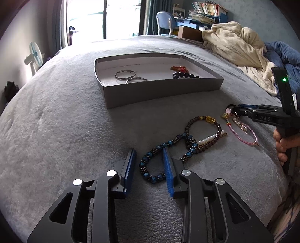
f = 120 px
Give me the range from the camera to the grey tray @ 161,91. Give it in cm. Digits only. 18.2
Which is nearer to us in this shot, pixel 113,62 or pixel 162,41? pixel 113,62
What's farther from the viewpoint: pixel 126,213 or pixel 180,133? pixel 180,133
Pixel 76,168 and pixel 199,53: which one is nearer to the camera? pixel 76,168
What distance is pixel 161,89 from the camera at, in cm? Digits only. 17.7
